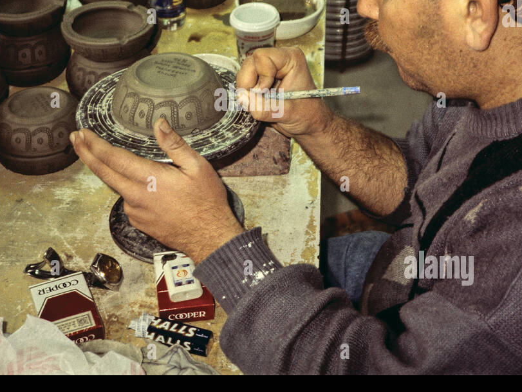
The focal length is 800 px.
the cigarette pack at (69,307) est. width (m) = 0.056
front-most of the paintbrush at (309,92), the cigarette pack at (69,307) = cigarette pack
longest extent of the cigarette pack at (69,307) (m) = 0.089
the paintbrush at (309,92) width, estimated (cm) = 1.0
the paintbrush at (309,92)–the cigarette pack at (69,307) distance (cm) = 39.4
